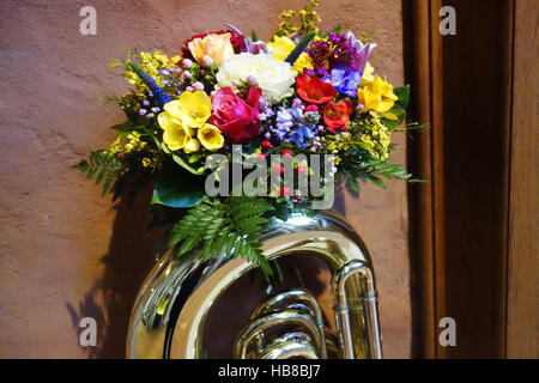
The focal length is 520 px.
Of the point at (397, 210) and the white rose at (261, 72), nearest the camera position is the white rose at (261, 72).
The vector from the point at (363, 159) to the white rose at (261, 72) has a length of 0.173 metres.
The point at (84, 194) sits 0.744 metres from the camera.
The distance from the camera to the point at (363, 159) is 0.675 metres.
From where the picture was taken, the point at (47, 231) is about 0.739 metres away.
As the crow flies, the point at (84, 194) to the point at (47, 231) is 0.073 metres.
